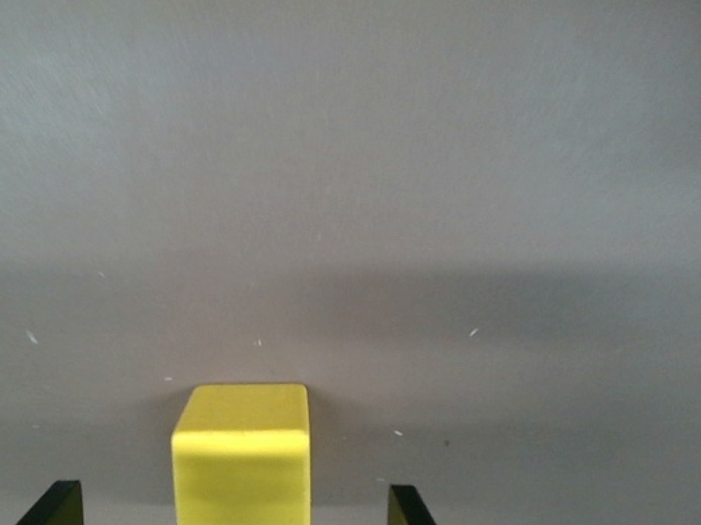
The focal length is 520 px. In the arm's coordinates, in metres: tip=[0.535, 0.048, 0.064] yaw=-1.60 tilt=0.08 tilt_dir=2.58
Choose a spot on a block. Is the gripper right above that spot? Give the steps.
Block: at (242, 434)
Where the gripper would land: (246, 461)
Gap right in the picture ≈ -0.001 m
Gap up in the picture ≈ 0.009 m
Picture right, in the arm's axes = (cos(yaw), sin(yaw)) = (cos(-1.60), sin(-1.60)) = (-0.029, -1.000)
Picture up, in the arm's axes = (-sin(yaw), cos(yaw)) = (1.000, -0.029)
Move = gap right × picture right + gap up × picture up = -0.001 × (-0.029, -1.000) + 0.009 × (1.000, -0.029) = (0.009, 0.001) m
New position = tip + move = (0.535, 0.048) + (0.009, 0.001) = (0.544, 0.049) m
Distance to move = √(0.009² + 0.001²) = 0.009 m
Lined up (within 0.02 m)? 0.009 < 0.02, so yes
